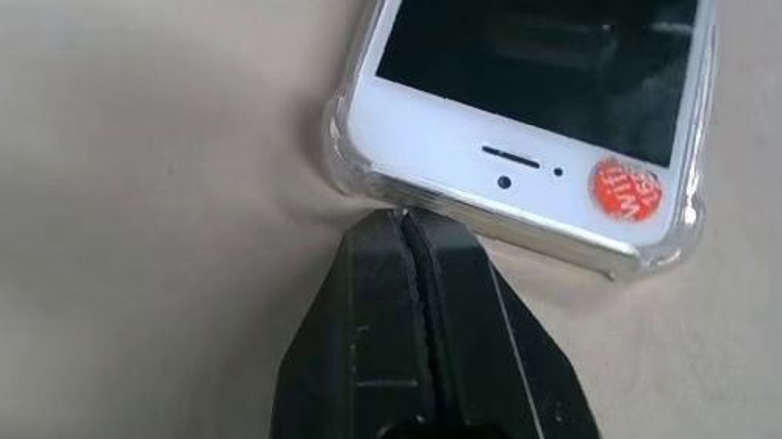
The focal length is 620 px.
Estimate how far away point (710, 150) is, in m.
0.11
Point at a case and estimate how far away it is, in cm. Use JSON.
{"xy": [618, 261], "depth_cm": 9.7}
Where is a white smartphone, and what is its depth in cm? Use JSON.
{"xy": [530, 78], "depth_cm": 10.4}
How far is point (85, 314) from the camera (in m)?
0.09
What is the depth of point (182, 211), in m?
0.10
